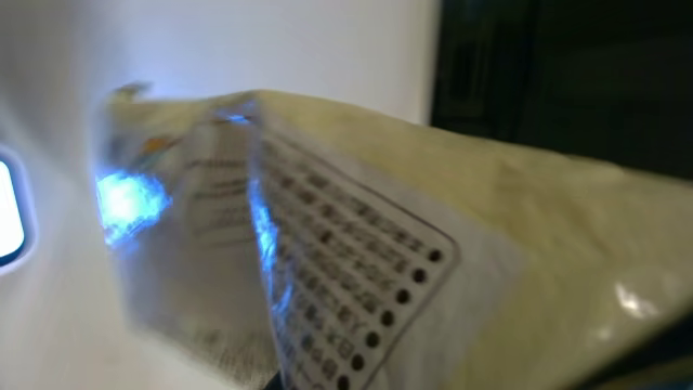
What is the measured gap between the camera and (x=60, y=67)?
0.829 feet

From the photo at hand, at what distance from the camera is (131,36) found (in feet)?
0.83

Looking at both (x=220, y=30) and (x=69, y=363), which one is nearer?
(x=220, y=30)

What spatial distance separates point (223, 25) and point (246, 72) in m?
0.04

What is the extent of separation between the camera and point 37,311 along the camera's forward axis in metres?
0.30

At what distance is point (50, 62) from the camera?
251mm

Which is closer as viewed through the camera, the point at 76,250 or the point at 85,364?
the point at 76,250

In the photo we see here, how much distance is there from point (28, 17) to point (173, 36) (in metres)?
0.10

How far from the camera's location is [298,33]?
0.27 m

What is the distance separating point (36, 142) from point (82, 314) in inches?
6.07

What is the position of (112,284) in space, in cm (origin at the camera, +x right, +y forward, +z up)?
(-20.1, 30.3, -7.9)

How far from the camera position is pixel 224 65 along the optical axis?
0.27 m

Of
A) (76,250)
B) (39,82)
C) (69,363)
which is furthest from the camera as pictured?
(69,363)

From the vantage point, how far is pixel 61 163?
0.27m

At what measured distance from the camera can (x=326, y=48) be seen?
27.9 cm

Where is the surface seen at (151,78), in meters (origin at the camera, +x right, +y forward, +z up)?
(-0.145, 0.262, 0.087)

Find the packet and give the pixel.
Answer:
(357, 238)
